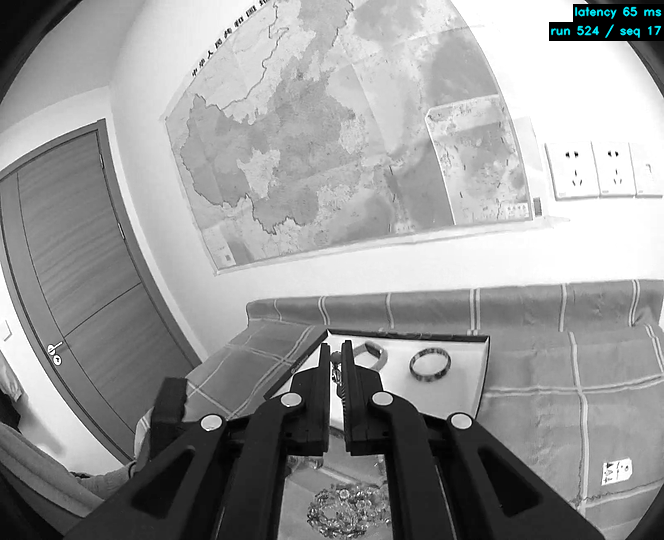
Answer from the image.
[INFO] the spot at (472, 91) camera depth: 24.2 cm.
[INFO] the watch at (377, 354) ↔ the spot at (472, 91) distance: 43.3 cm.
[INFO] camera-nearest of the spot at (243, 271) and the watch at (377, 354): The watch at (377, 354).
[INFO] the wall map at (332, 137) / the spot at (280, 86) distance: 16.9 cm.
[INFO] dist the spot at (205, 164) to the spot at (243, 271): 34.8 cm.
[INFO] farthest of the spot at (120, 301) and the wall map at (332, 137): The spot at (120, 301).
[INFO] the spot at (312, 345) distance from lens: 45.2 cm.
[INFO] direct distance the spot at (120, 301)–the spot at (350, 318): 134.4 cm.
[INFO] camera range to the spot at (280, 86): 38.2 cm.
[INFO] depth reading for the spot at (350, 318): 54.8 cm.
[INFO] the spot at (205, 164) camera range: 60.7 cm.
